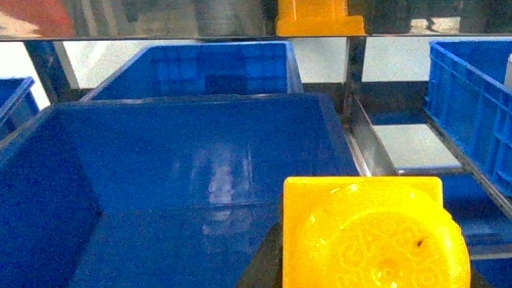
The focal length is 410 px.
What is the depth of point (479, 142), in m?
0.725
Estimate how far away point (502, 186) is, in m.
0.651
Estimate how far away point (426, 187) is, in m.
0.078
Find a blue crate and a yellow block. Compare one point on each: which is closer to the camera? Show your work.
Blue crate: pixel (236, 67), depth ≈ 94.2 cm
Yellow block: pixel (376, 264), depth ≈ 6.4 cm
Depths: 6.4 < 94.2
Answer: yellow block
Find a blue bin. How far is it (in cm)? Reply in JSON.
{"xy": [124, 214], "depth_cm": 58.6}
